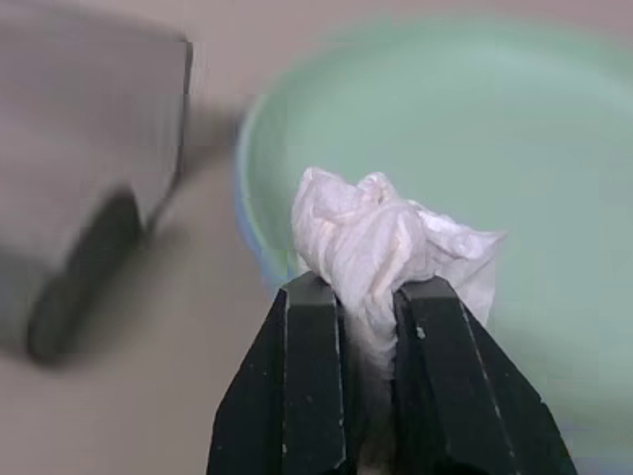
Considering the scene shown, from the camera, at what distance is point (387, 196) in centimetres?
9.9

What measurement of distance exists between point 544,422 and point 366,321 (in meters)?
0.025

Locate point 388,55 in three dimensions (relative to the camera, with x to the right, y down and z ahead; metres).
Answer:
(0.027, -0.068, 0.241)

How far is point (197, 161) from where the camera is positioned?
0.221 metres

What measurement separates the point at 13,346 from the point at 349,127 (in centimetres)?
13.3

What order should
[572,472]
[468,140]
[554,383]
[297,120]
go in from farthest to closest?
[468,140] > [297,120] > [554,383] > [572,472]

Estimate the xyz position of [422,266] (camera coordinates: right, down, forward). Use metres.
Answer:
(0.015, 0.004, 0.092)

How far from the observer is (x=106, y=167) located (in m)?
0.216

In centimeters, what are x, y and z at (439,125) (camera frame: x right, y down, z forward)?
(4.7, -4.4, 25.2)

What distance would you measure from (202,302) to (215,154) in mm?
61

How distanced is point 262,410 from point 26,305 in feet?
0.351

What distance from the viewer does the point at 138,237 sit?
195mm

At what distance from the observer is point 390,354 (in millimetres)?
82

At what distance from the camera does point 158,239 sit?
0.652 ft

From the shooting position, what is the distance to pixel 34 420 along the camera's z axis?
159 mm

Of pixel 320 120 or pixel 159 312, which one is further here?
pixel 320 120

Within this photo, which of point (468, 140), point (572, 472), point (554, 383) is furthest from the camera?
point (468, 140)

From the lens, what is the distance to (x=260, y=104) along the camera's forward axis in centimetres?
19.8

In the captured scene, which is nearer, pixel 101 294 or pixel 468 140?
pixel 101 294

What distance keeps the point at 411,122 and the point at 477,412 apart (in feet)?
0.626

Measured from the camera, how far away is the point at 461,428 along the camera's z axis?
66mm

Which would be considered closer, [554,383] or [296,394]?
[296,394]

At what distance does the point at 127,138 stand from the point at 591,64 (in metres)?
0.188
